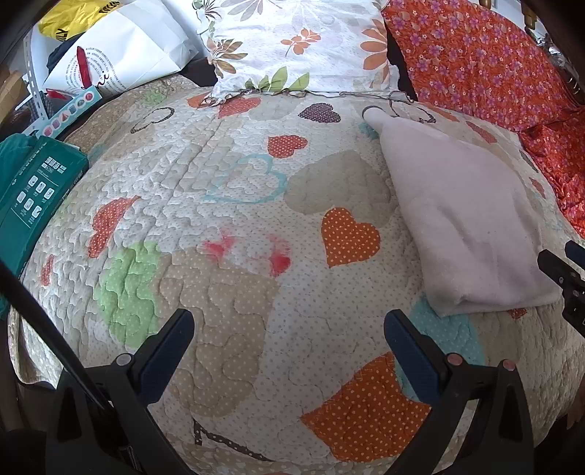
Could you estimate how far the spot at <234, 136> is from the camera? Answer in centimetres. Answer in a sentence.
The z-distance from the camera to the spot at <234, 136> is 30.9 cm.
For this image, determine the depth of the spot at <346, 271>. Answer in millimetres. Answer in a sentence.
The spot at <346, 271> sits 170 mm from the camera.
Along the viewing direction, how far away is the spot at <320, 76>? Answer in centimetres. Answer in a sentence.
The distance from the camera to the spot at <320, 76> is 35.9 cm.
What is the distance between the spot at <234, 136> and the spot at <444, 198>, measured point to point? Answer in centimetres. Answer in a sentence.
Measured in 3D, the distance from the spot at <234, 136> to the spot at <444, 198> is 29.4 cm.
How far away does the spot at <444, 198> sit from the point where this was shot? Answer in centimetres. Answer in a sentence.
The camera sees the spot at <444, 198> at a depth of 15.1 cm.
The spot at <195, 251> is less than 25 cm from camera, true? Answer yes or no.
Yes.
